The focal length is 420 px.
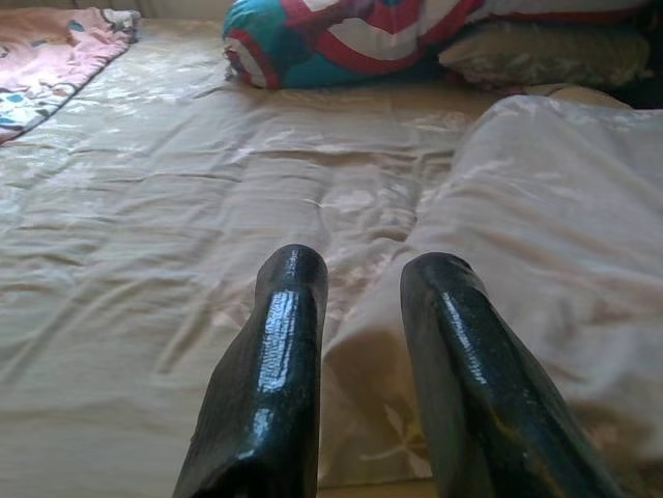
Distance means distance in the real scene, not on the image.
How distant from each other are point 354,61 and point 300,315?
2.896 ft

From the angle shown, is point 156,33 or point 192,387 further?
point 156,33

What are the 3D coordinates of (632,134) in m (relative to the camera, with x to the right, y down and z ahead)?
(0.387, -0.152, 0.526)

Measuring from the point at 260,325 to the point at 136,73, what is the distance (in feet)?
3.586

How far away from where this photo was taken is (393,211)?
596mm

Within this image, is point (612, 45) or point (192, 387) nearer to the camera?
point (192, 387)

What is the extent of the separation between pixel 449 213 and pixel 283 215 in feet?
0.820

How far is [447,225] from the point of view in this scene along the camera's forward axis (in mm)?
393

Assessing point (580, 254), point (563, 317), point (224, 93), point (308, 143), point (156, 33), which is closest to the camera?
point (563, 317)

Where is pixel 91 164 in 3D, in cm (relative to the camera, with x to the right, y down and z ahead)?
(-39.2, -14.3, 66.9)

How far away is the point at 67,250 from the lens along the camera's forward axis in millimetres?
509

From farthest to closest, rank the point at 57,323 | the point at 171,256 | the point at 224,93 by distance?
the point at 224,93
the point at 171,256
the point at 57,323

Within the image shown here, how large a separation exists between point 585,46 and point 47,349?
3.374 ft

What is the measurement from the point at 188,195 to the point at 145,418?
0.348m

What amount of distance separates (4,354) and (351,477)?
1.136 feet

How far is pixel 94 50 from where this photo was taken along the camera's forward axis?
101.9 centimetres

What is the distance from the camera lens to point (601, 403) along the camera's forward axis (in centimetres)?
24.4

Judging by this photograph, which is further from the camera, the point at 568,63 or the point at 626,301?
the point at 568,63

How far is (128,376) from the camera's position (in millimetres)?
380

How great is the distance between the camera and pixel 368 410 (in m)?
0.309

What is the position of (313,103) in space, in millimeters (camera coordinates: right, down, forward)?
(-40, -308, 857)

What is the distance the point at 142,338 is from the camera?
41.2 cm

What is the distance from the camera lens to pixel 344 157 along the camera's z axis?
0.706m
